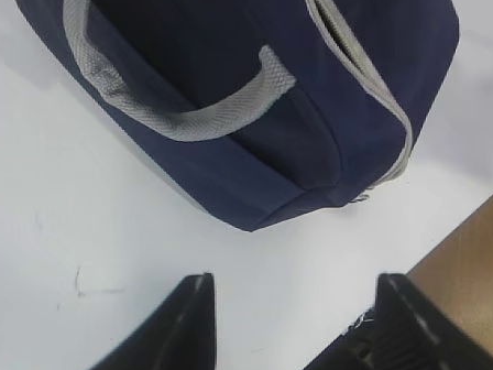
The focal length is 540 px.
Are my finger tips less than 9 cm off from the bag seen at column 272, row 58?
no
